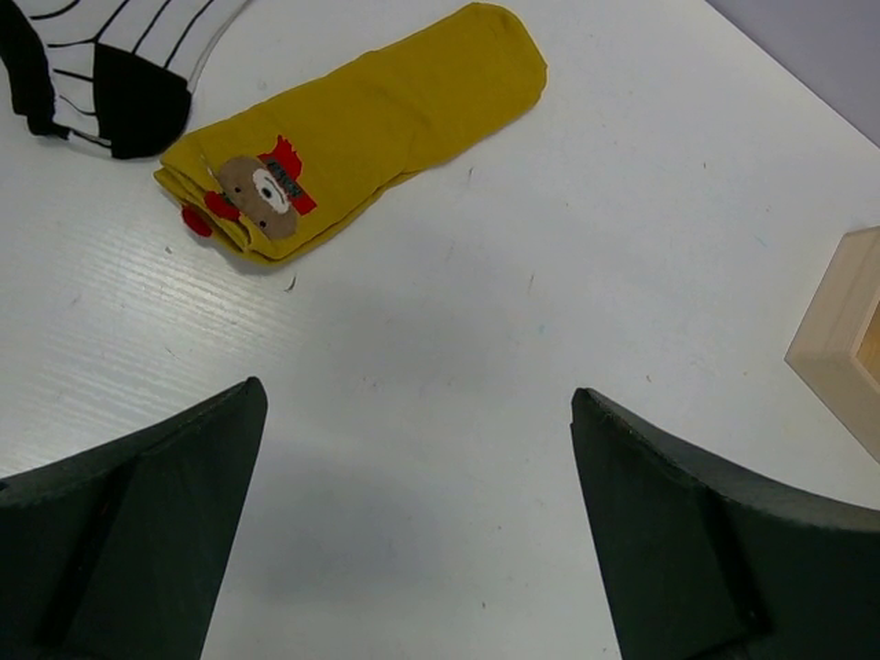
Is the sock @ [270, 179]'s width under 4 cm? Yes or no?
No.

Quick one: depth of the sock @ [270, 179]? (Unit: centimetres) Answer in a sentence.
The sock @ [270, 179] sits about 31.2 cm away.

